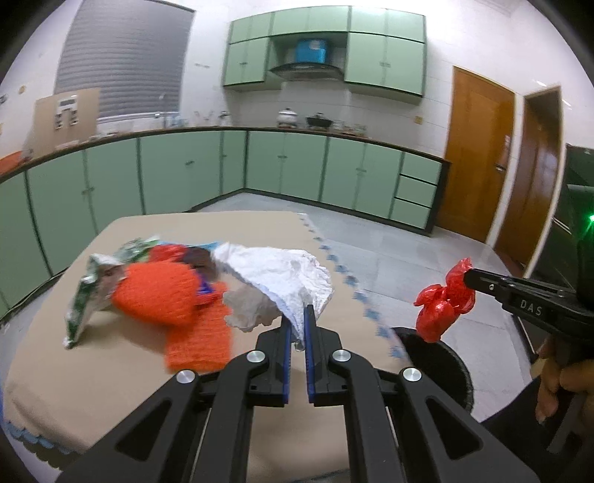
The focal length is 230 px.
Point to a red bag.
(443, 303)
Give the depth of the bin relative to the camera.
About 46.3 cm.
